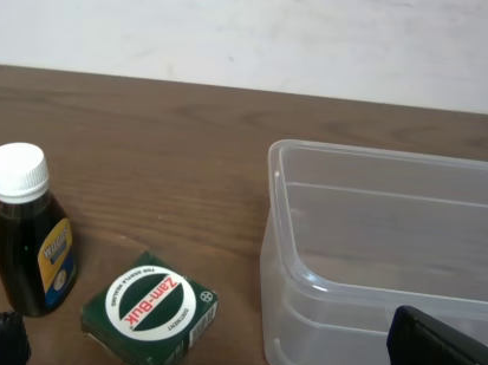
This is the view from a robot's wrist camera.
<question>Suppose someone pokes the green Zam-Buk box at (147, 317) so it slides right in the picture; does it go away from the centre or toward the centre of the frame?
1) toward the centre 2) away from the centre</question>
<answer>1</answer>
<question>Which thirds line could the container at (430, 233) reach without crossing the centre of the frame: left or right?
1) right 2) left</question>
<answer>1</answer>
